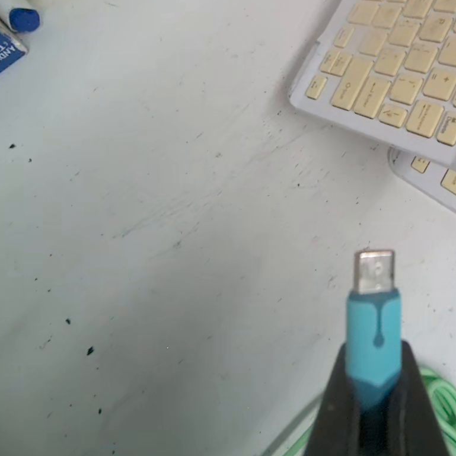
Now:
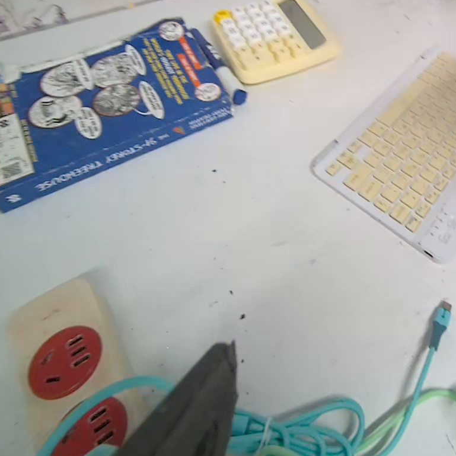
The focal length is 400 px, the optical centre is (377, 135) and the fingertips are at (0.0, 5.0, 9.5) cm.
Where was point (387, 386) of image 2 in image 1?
[300, 388]
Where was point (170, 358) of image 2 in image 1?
out of view
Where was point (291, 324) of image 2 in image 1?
[160, 340]
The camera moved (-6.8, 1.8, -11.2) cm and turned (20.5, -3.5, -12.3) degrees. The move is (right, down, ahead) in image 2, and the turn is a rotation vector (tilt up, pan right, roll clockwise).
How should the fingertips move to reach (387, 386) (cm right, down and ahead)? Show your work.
Match in image 1: (300, 388)
Lens distortion: small
Corrected for the turn = (300, 388) rotated by (-20.5, 3.5, 12.3) degrees = (212, 619)
Shift in y = 619 - 386 = 233 px
Pixels from centre = 619 - 135 = 484 px
Depth = (focal length * move down - pixels from centre * move ahead) / shift = (400 * 1.8 - 484 * (-11.2)) / 233 = (720 - (-5420.8)) / 233 = 6140.8 / 233 = 26.4 cm
Right of the camera ~ 0.7 cm
Down from the camera ~ 15.5 cm
From the fingertips = (right, down, depth) - fingertips = (0.7, 15.5, 26.4) - (0.0, 5.0, 9.5) = (0.7, 10.5, 16.9) cm
Is that point where the fingertips would close? no
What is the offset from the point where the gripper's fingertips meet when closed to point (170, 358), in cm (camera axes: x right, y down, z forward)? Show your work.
Match in image 1: out of view, so can't triangulate
Depth ~ 26.3 cm
Right of the camera ~ -13.6 cm
Down from the camera ~ 13.8 cm
From the fingertips = (right, down, depth) - fingertips = (-13.6, 13.8, 26.3) - (0.0, 5.0, 9.5) = (-13.6, 8.8, 16.8) cm
Is that point where the fingertips would close? no
